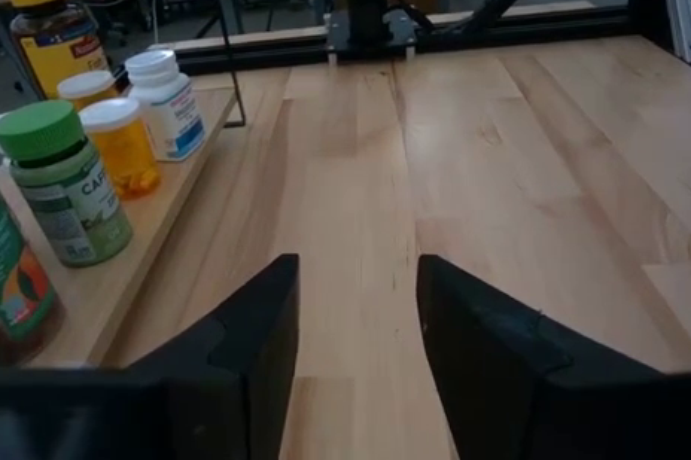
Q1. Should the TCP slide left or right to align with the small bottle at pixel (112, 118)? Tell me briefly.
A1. Left, that's it.

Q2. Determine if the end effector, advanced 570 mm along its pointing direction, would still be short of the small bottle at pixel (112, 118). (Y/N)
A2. N

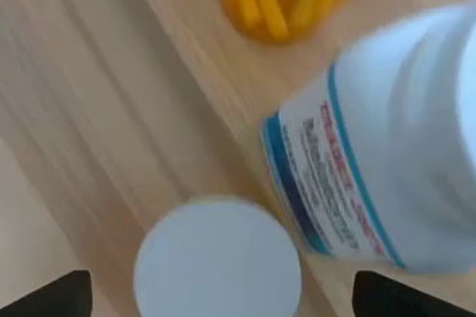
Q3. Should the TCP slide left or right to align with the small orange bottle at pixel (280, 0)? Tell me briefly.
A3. Right, that's it.

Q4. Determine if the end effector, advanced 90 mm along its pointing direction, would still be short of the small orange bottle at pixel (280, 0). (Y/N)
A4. N

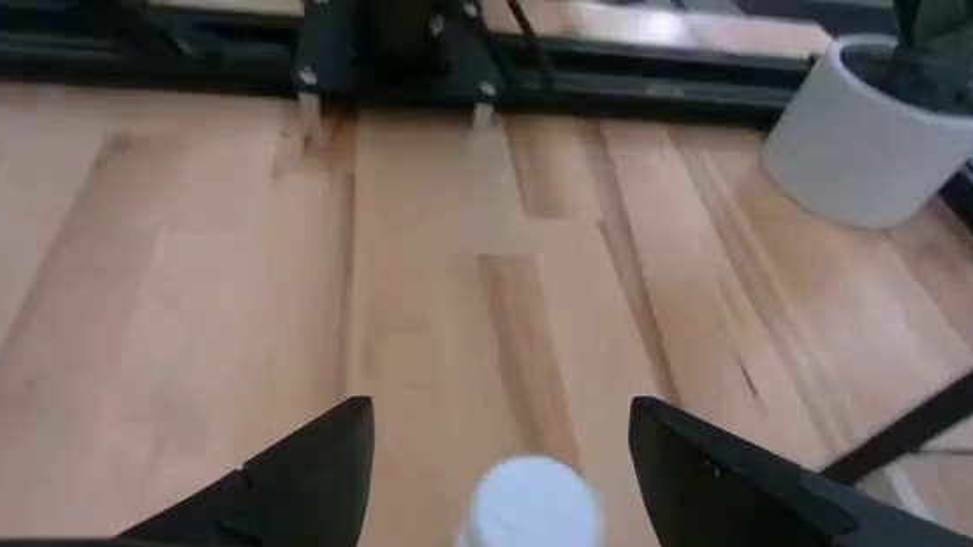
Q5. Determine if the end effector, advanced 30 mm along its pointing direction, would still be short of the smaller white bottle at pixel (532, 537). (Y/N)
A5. N

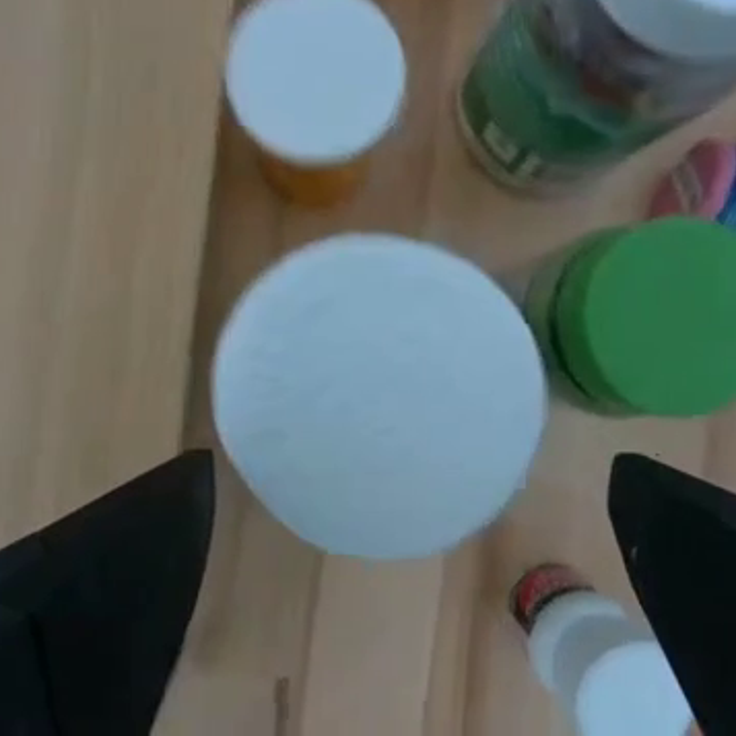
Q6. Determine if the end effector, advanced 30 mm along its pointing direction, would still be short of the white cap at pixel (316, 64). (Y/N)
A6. Y

